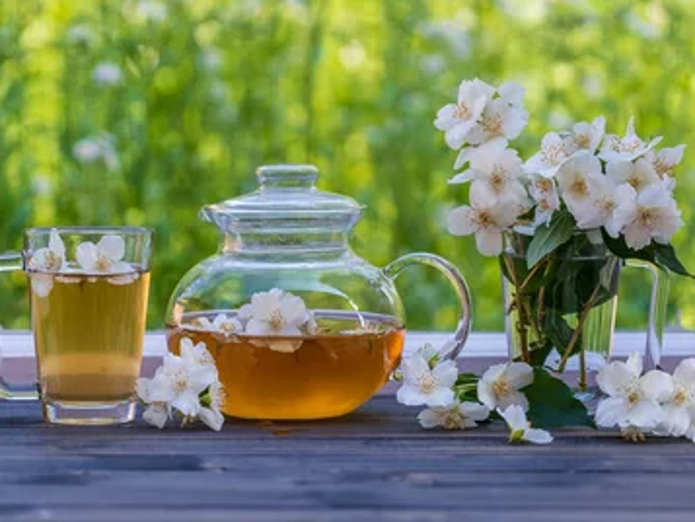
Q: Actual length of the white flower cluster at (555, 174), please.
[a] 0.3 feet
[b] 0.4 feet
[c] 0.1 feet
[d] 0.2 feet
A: b
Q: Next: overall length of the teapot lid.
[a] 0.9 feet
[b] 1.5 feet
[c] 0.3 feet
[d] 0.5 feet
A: c
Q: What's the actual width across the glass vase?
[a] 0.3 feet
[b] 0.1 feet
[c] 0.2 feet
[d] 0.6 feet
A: a
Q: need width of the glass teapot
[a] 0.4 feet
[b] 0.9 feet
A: a
